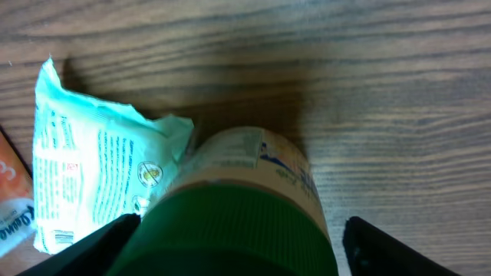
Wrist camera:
Prompt: Lateral shift needed to align the end effector with the orange packet at column 18, row 225?
Response: 13.2 centimetres left

Prompt: Please estimate how far the orange packet at column 18, row 225 lies ahead of the gripper tips along its pointing axis.
Response: 3.7 centimetres

